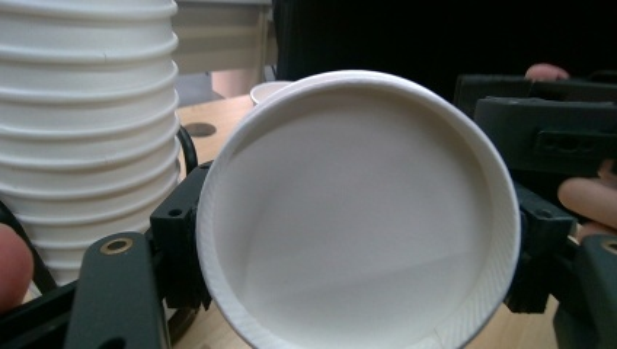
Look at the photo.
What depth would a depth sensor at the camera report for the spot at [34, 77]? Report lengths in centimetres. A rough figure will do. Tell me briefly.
About 11 cm.
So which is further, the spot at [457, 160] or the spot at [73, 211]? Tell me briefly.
The spot at [73, 211] is farther.
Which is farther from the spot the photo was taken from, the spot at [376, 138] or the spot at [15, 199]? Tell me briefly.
The more distant is the spot at [15, 199].
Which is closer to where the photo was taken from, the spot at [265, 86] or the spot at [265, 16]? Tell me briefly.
That would be the spot at [265, 86].
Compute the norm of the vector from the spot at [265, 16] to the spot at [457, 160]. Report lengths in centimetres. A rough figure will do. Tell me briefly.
I get 198 cm.
